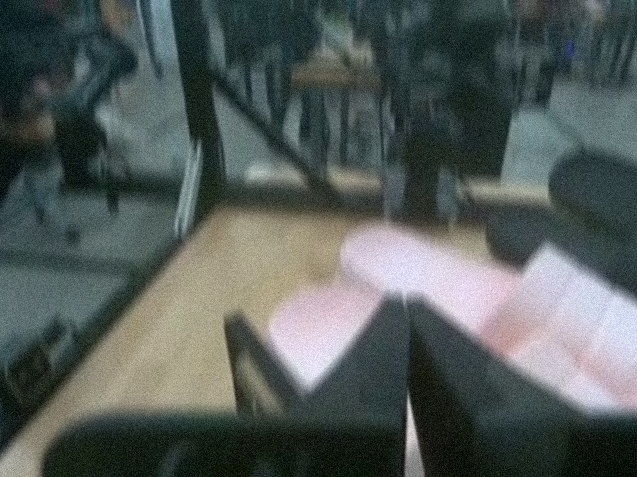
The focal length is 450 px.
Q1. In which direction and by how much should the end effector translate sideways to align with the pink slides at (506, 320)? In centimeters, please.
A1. right 6

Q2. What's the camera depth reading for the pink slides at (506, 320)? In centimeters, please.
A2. 23

